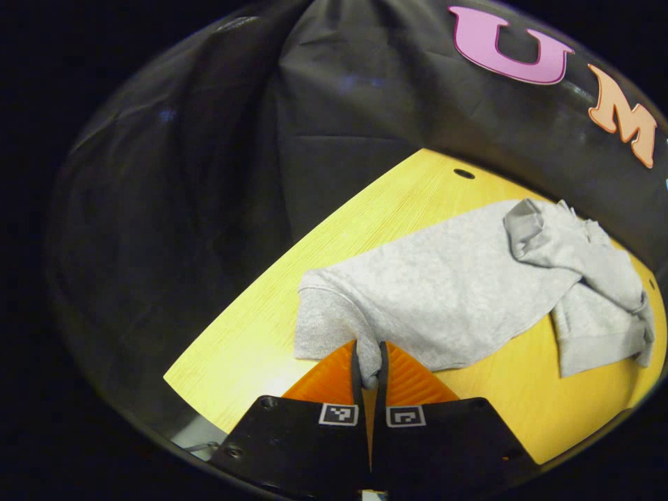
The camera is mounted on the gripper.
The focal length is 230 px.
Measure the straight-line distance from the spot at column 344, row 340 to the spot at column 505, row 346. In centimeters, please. 15.2 cm
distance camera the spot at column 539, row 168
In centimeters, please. 35.8 cm
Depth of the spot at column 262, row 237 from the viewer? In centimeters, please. 66.1 cm
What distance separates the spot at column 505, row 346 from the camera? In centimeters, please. 14.2 cm
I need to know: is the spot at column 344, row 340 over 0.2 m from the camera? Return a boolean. False
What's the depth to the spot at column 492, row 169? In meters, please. 0.461 m
